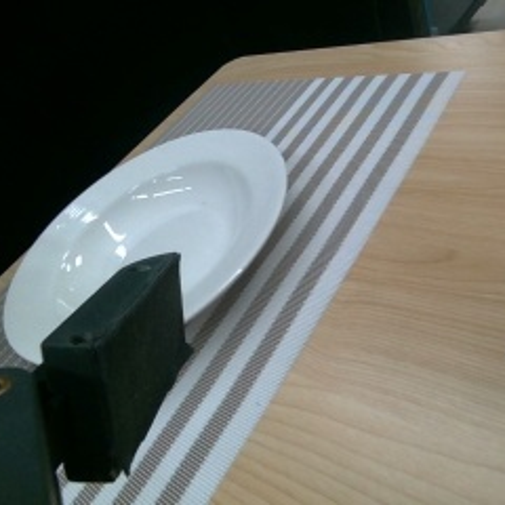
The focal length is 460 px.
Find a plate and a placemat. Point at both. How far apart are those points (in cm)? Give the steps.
Plate: at (188, 200), depth ~ 36.1 cm
Placemat: at (346, 125), depth ~ 37.1 cm
Gap across the image ~ 14.0 cm
Depth gap = 37.1 - 36.1 = 1.0 cm
Total distance = sqrt(gap across the image**2 + depth gap**2) = sqrt(14.0**2 + 1.0**2) = 14.0 cm
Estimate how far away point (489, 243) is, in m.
0.24
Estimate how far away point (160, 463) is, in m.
0.22
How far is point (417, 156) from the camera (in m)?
0.31
